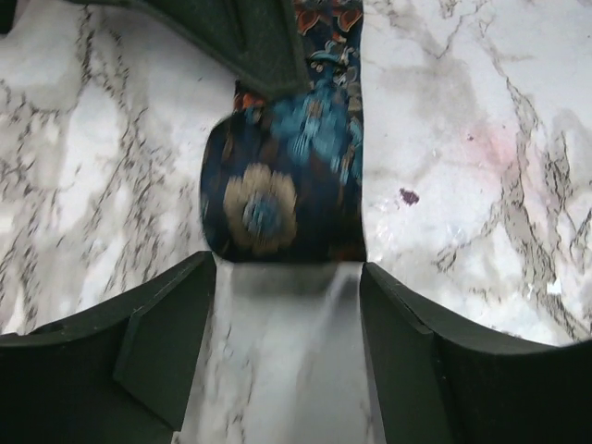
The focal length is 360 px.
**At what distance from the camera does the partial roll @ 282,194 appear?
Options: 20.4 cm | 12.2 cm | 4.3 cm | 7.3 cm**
12.2 cm

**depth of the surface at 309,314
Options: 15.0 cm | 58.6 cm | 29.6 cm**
15.0 cm

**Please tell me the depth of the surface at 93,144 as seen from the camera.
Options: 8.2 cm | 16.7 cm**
16.7 cm

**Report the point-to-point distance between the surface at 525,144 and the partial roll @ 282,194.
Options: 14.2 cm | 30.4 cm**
14.2 cm

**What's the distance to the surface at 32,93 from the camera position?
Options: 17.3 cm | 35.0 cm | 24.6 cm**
17.3 cm

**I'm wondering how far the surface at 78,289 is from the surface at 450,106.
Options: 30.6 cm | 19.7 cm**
19.7 cm

